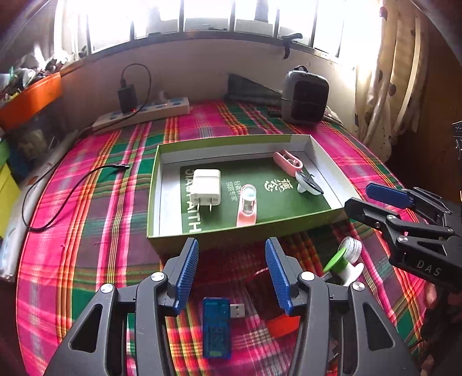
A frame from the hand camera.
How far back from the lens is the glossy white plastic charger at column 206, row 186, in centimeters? 20 cm.
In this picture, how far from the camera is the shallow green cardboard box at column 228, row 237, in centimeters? 15 cm.
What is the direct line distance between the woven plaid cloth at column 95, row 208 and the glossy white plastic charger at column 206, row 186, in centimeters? 16 cm.
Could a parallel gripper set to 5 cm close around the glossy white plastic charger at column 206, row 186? Yes.
